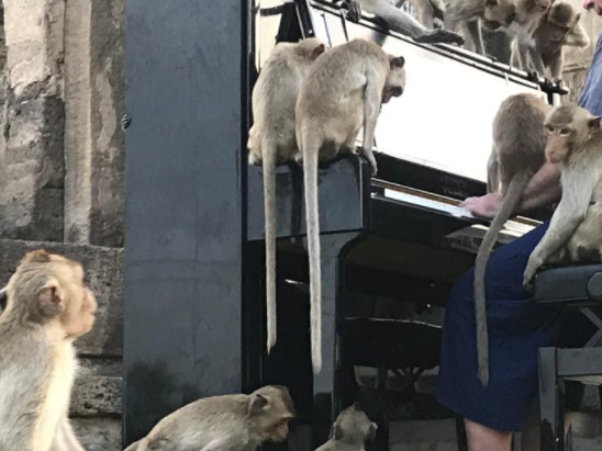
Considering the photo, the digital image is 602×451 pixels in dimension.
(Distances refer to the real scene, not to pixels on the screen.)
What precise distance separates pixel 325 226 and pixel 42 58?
6876mm

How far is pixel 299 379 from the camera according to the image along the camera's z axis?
242 inches

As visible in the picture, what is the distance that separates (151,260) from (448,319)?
924 millimetres

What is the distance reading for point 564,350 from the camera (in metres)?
5.30

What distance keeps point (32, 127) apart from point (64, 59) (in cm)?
48

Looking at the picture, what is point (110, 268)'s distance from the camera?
8.63 meters

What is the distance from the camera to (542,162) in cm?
615

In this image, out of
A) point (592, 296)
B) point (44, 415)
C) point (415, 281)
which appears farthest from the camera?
point (415, 281)

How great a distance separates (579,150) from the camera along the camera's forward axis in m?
5.41

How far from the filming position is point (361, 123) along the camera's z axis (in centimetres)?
595

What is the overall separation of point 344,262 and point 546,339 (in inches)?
24.1

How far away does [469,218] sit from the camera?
592 centimetres

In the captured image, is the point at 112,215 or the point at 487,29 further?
the point at 112,215

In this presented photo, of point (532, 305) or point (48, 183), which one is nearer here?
point (532, 305)

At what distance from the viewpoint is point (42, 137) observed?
40.3 feet

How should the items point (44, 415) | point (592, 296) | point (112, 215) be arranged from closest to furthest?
point (44, 415), point (592, 296), point (112, 215)

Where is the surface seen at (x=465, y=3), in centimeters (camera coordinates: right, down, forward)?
(64, -87, 784)

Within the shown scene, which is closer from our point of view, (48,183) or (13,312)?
(13,312)

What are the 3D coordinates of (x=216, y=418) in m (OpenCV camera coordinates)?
(-0.23, 0.54, 5.61)

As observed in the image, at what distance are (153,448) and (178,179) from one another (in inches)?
33.4

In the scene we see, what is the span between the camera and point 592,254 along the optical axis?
17.7ft

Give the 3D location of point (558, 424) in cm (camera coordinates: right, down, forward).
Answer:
(67, 52, 523)

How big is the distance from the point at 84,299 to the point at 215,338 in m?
1.52
